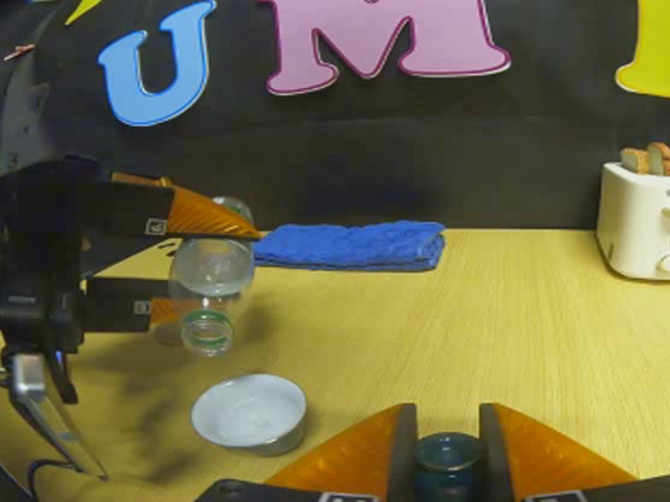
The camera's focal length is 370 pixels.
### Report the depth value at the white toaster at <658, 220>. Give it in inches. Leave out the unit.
11.6

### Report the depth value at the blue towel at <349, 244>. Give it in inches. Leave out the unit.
23.2

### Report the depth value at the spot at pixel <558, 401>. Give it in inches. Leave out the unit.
8.2

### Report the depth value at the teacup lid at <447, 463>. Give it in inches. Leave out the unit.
3.7

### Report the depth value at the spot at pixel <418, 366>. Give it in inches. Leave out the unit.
11.5

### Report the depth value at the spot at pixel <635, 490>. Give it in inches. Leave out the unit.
1.7

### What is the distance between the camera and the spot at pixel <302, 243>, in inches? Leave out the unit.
24.5

